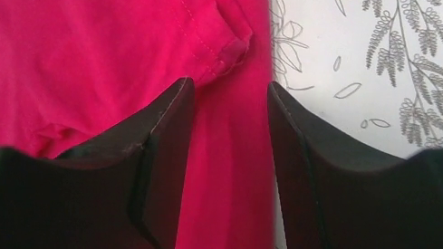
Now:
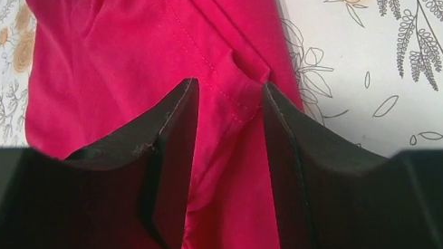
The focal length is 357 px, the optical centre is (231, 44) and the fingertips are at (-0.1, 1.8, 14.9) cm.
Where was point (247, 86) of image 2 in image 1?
[231, 43]
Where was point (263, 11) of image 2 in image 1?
out of view
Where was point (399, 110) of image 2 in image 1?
[359, 96]
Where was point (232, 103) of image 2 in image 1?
[210, 55]
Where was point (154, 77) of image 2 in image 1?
[120, 8]
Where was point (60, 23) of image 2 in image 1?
out of view
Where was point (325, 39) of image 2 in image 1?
[307, 17]
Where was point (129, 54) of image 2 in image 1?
out of view
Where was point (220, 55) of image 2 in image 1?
[202, 5]
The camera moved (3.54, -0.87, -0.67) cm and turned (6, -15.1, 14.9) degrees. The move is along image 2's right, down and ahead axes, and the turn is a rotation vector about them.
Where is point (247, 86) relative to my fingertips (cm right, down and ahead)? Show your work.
Same point in image 1: (231, 43)
Lens distortion: small
With the camera's turn undone = (231, 43) rotated by (-6, 15.1, -14.9) degrees = (331, 68)
Parallax in x = 331 - 247 = 84 px
Pixels from centre = 331 - 231 = 100 px
Depth = (focal length × move right - pixels from centre × move ahead) / parallax = (357 × 3.54 - 100 × (-0.67)) / 84 = (1263.78 - (-67)) / 84 = 1330.78 / 84 = 15.8 cm
Right of the camera = (x - centre x) × depth / focal length = (247 - 231) × 15.8 / 357 = 0.7 cm
Down from the camera = (y - centre y) × depth / focal length = (86 - 44) × 15.8 / 357 = 1.9 cm
From the fingertips = (right, down, depth) - fingertips = (0.7, 1.9, 15.8) - (-0.1, 1.8, 14.9) = (0.8, 0.1, 0.9) cm
Between the fingers? yes
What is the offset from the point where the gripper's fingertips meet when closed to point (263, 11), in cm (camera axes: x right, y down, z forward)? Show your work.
Same point in image 1: out of view, so can't triangulate
Depth by eye ≈ 18.1 cm
Right of the camera = (x - centre x) × depth / focal length = (263 - 231) × 18.1 / 357 = 1.6 cm
Down from the camera = (y - centre y) × depth / focal length = (11 - 44) × 18.1 / 357 = -1.7 cm
From the fingertips = (right, down, depth) - fingertips = (1.6, -1.7, 18.1) - (-0.1, 1.8, 14.9) = (1.7, -3.5, 3.2) cm
Between the fingers? no
